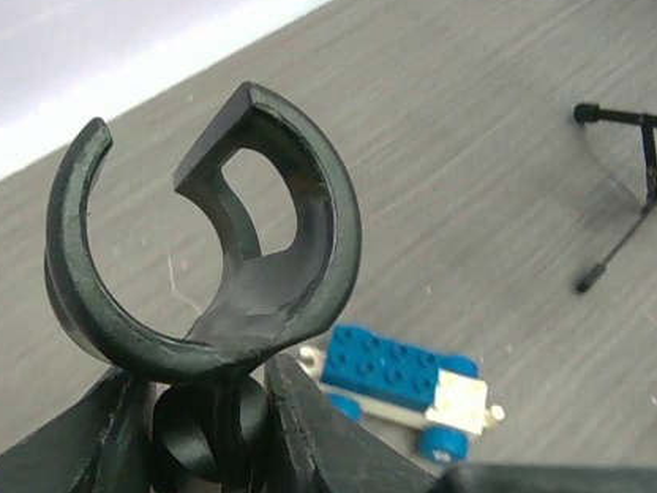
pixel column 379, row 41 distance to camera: 24.7 inches.
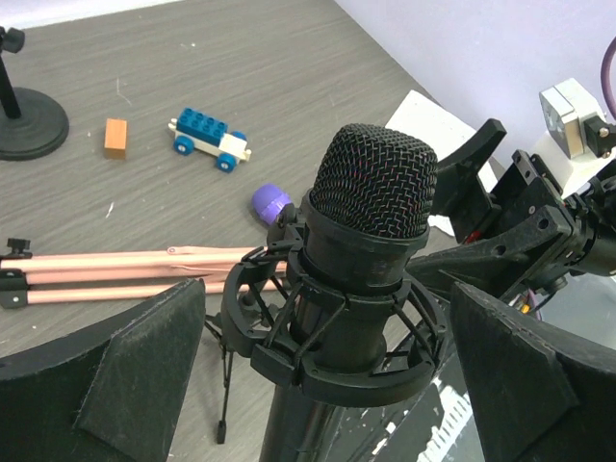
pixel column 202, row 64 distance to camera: 28.1 inches.
